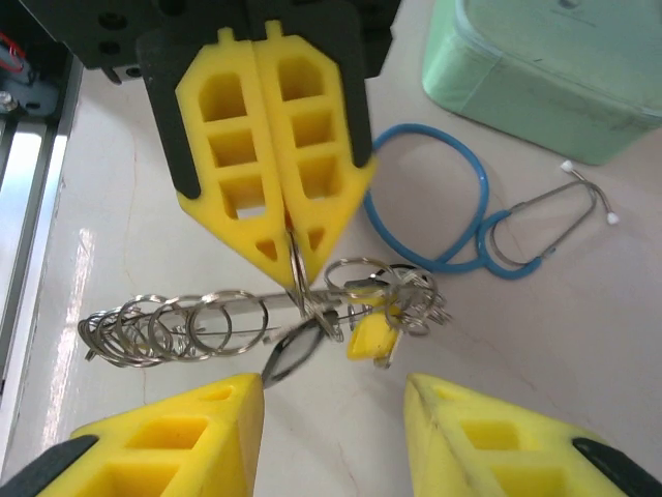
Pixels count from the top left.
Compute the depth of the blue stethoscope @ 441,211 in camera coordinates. It's 399 millimeters away.
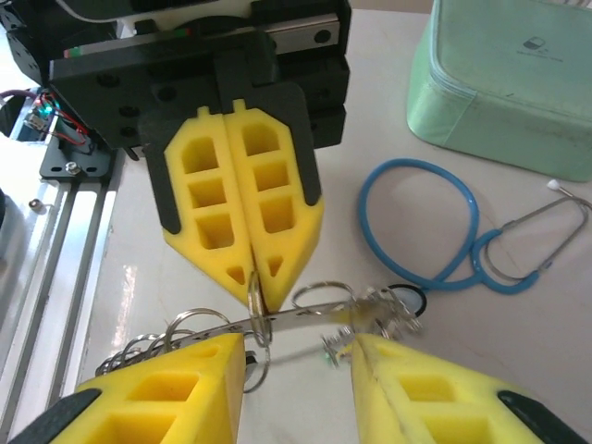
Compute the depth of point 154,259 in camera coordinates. It's 346 millimeters away.
